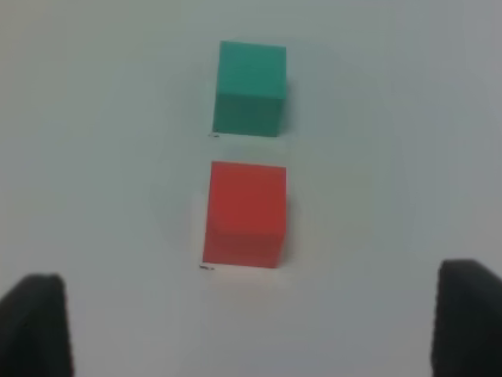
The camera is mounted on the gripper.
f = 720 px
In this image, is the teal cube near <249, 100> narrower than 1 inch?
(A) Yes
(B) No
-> B
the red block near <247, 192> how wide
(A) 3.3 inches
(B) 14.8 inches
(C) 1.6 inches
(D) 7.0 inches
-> C
